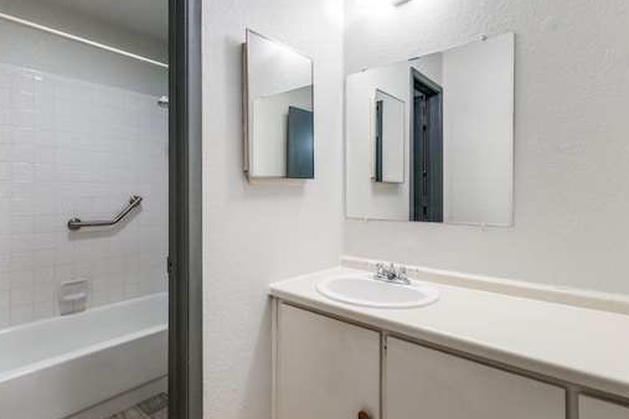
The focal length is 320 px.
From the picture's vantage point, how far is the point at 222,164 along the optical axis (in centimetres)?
119

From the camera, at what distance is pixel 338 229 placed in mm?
1793

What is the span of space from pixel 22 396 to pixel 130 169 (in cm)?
153

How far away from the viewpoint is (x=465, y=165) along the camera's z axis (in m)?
1.47

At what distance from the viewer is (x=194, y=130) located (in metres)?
1.08

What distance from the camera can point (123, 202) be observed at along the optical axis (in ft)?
7.67

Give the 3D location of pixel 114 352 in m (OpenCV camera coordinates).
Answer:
(-1.09, 0.77, 1.69)

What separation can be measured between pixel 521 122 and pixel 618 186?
0.37 meters

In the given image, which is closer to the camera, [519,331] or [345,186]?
[519,331]

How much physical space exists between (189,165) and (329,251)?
0.91 meters

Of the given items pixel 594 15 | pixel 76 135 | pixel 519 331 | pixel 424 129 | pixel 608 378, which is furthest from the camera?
pixel 76 135

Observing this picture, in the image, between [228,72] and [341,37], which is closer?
[228,72]

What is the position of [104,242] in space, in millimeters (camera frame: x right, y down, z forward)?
(-1529, 236, 2244)

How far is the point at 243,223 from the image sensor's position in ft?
4.16

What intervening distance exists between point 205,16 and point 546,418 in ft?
5.07

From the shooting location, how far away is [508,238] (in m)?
1.38

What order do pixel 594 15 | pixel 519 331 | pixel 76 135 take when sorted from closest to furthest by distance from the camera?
pixel 519 331, pixel 594 15, pixel 76 135

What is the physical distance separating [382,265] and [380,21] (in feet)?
4.01

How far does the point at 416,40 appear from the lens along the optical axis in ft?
5.12

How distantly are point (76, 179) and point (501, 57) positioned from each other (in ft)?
8.28

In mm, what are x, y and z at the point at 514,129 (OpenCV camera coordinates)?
(786, -322, 1347)

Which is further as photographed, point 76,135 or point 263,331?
point 76,135

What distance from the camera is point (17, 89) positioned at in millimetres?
1798
